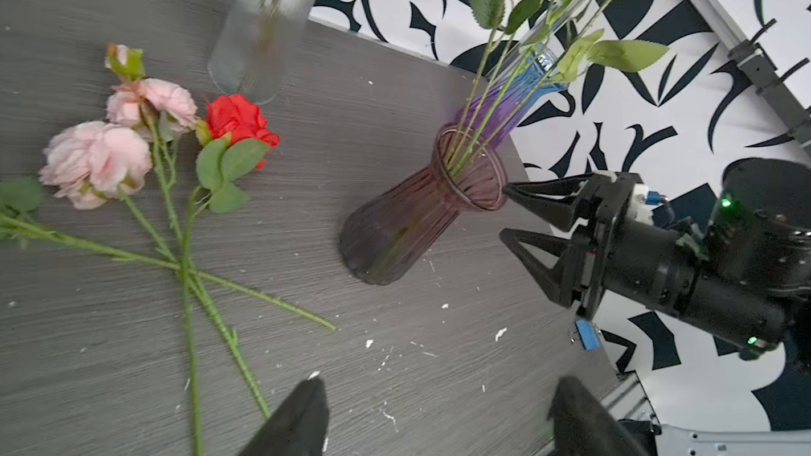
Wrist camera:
Input: Scanning the image from right to left, would you reach the red bloom seen at column 234, row 116 after or before the gripper?
Output: after
Input: Would a person facing the camera see the frilly pink bloom seen at column 97, row 166 to the left of the red bloom seen at column 234, row 116?
Output: no
Input: Counting pixel columns from the left edge, does the frilly pink bloom seen at column 97, row 166 come before the middle column?
Output: yes
